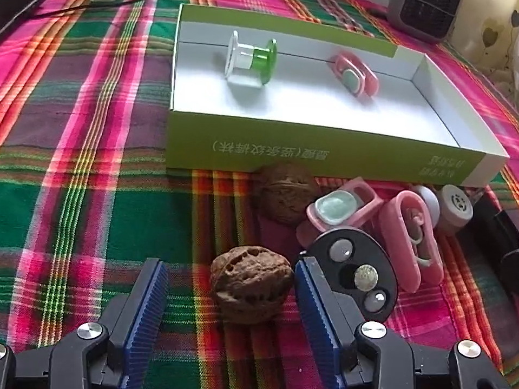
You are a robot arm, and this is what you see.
In the camera image, is the pink clip up or down from the black disc? -> up
right or left: where does the green spool have to go to get to the pink clip? -> right
Which direction on screen, down or up, brings the green-and-white box at column 317, row 155 to the brown walnut? -> down
Can you tell whether the pink clip is farther from the camera or closer to it than the black disc? -> farther
